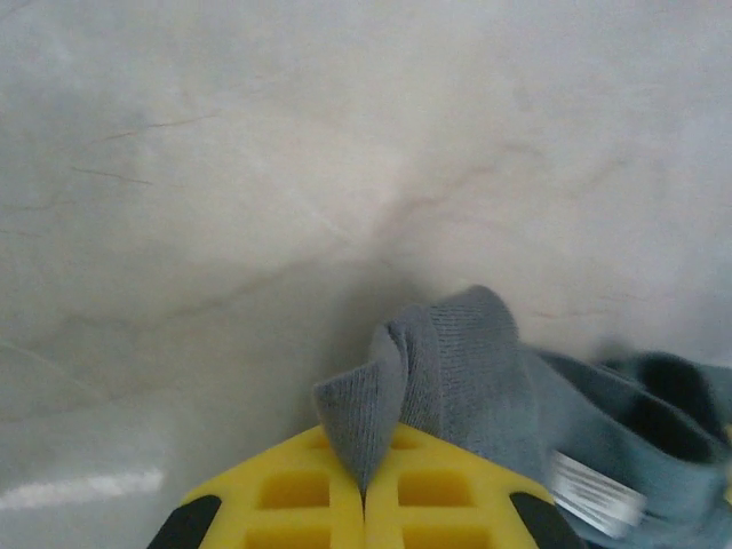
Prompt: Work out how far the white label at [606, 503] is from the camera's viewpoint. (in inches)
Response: It's 5.5 in away.

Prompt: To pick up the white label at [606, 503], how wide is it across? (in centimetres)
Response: Looks like 1.6 cm.

